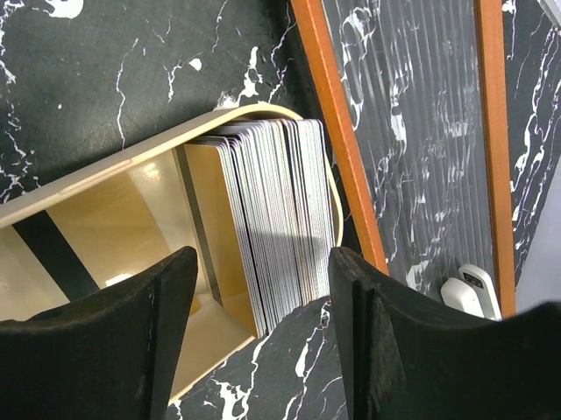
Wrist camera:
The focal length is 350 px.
Prompt: The point at (510, 122) from the point at (303, 262), distance?
(A) 211 millimeters (B) 329 millimeters (C) 135 millimeters
Response: (B)

Prompt: Estimate depth: the point at (303, 262).
(A) 80 millimeters (B) 154 millimeters (C) 294 millimeters
Response: (B)

Prompt: How much farther off is the point at (244, 392) than the point at (152, 127)?
(A) 12 millimeters (B) 21 millimeters (C) 67 millimeters (D) 37 millimeters
Response: (C)

Prompt: please estimate depth for the point at (508, 215)
(A) 341 millimeters (B) 183 millimeters
Response: (A)

Prompt: How much distance separates the camera from the point at (537, 210)?
(A) 441 millimeters (B) 297 millimeters
Response: (A)

Prompt: From the camera's point of view, is the point at (510, 122) or the point at (155, 283) farther away?
(A) the point at (510, 122) (B) the point at (155, 283)
Response: (A)

Prompt: how far the point at (508, 215) from the point at (152, 127)
(A) 342 millimeters (B) 183 millimeters
Response: (A)

